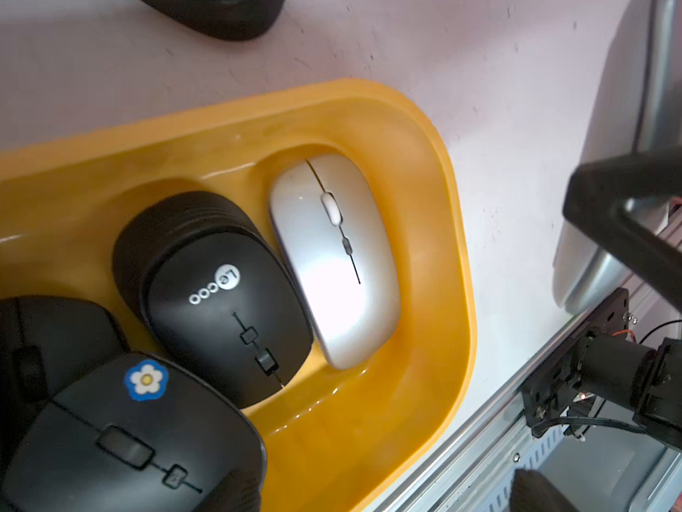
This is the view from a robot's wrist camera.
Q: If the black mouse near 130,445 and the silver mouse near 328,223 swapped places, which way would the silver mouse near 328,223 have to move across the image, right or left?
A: left
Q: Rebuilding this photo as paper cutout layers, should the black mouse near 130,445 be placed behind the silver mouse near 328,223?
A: no
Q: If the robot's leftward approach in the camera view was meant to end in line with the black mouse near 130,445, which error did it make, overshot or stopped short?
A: stopped short
